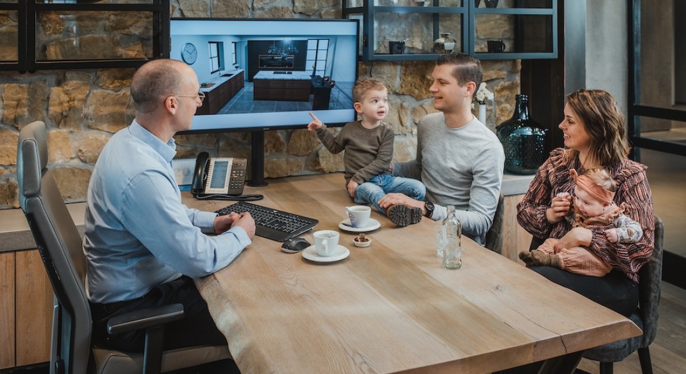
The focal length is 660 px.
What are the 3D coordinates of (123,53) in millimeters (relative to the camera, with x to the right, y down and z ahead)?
(-1010, -616, 3031)

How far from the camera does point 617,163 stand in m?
2.30

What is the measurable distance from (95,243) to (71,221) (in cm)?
28

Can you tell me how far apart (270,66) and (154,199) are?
4.64 ft

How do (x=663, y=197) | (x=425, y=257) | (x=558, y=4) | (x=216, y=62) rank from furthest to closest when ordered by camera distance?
(x=663, y=197) → (x=558, y=4) → (x=216, y=62) → (x=425, y=257)

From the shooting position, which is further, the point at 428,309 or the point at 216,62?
the point at 216,62

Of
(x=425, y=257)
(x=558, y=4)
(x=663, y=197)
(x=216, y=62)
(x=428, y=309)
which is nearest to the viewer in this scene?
(x=428, y=309)

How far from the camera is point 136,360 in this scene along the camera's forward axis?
1.89 meters

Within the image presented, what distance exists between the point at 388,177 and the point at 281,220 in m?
0.66

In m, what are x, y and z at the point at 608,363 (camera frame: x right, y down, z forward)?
(0.91, 0.60, 2.25)

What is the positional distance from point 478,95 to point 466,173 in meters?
0.98

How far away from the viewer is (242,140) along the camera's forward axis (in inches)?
134

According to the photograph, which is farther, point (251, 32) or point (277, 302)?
point (251, 32)

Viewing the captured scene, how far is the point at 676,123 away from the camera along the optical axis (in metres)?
3.78

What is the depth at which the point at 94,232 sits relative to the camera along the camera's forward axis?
6.44ft

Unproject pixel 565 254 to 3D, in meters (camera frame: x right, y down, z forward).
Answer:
(0.77, 0.23, 2.27)

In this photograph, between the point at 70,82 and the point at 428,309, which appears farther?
the point at 70,82

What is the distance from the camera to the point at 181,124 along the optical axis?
7.07 ft

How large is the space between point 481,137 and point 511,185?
30.7 inches

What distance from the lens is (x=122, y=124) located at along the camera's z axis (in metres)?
3.13

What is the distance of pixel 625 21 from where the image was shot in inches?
156

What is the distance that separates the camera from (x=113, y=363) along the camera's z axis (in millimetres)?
1870

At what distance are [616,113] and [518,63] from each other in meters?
1.63
